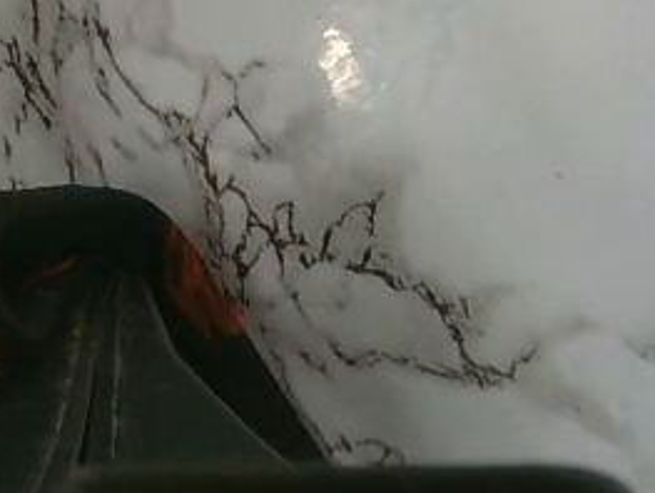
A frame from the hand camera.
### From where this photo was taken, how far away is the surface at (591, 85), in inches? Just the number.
4.9

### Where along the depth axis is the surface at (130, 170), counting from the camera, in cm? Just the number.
14.7

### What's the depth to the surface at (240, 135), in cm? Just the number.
14.0

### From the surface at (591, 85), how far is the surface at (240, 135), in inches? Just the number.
1.8

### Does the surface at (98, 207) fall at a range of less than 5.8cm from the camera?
nope

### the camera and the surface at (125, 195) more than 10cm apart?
yep

